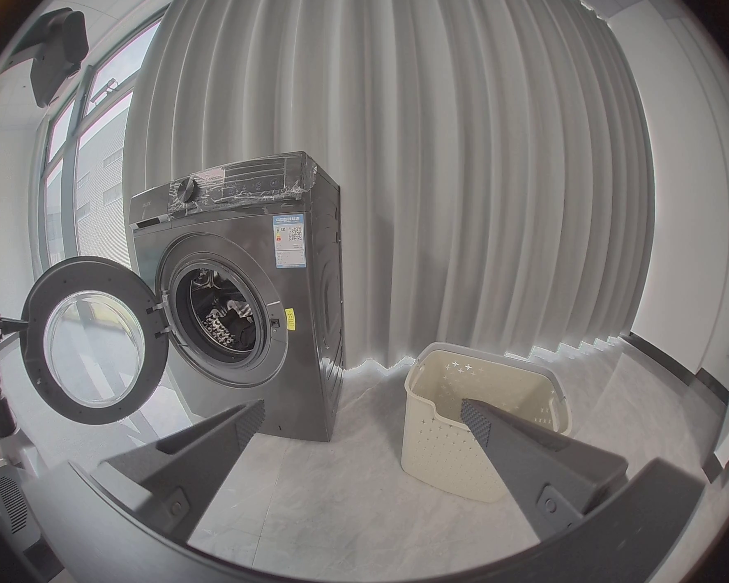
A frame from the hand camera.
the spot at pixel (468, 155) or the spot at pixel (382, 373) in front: the spot at pixel (468, 155)
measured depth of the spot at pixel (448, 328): 96 cm
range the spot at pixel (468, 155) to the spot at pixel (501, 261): 49 cm
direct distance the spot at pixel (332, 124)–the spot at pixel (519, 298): 114 cm
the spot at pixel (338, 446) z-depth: 62 cm
